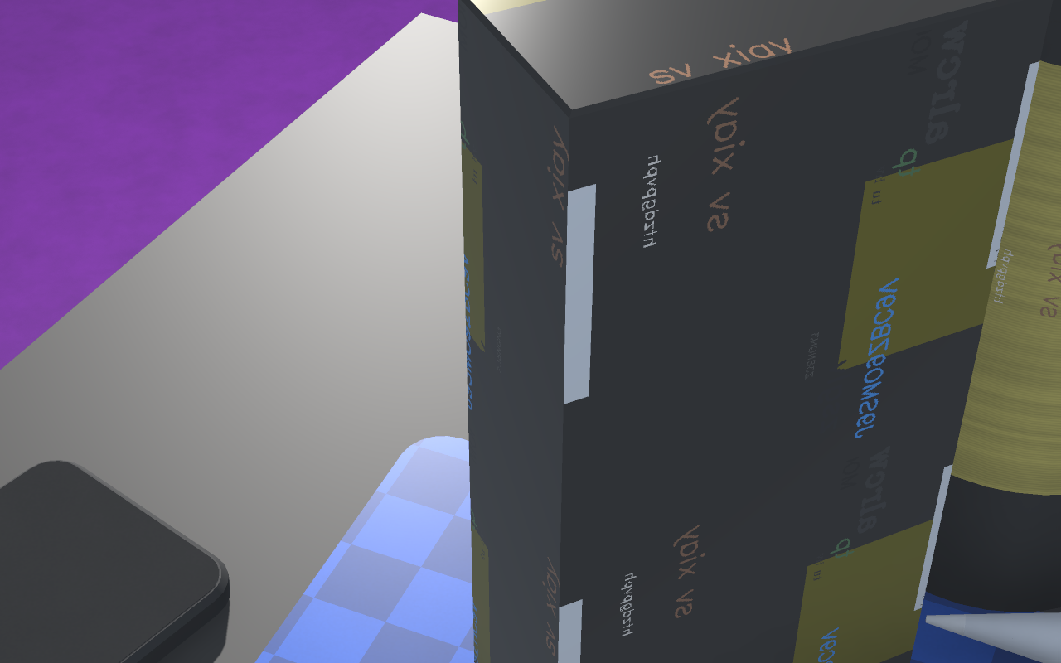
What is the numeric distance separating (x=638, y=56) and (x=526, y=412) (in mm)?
72

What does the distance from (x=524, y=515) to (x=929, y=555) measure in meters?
0.095

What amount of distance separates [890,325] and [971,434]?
0.297 ft

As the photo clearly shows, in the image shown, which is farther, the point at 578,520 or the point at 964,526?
the point at 964,526

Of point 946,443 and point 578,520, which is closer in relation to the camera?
point 578,520

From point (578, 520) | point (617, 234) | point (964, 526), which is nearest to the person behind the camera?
point (617, 234)

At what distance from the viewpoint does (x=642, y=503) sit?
31.6 cm

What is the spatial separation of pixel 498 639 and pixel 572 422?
8.7 centimetres

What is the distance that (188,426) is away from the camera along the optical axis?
47.9cm

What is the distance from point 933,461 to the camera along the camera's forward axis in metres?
0.349

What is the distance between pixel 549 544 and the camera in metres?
0.318

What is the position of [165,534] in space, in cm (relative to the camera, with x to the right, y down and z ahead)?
(-9.0, 5.0, 43.6)

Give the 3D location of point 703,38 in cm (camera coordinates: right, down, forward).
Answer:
(2.7, -4.5, 27.2)

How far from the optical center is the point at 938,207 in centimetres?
30.4

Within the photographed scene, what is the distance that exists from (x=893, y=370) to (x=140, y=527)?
0.666 feet

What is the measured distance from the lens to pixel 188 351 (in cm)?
50.3

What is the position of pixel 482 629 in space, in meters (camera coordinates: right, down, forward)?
(-0.010, 0.063, 0.375)

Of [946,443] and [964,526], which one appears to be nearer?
[946,443]

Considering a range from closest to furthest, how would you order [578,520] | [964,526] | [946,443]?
[578,520] < [946,443] < [964,526]

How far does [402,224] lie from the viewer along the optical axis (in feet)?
1.808

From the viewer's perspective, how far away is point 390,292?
524 millimetres

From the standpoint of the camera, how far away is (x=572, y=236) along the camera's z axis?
0.885ft

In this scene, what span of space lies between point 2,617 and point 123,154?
5.936 feet
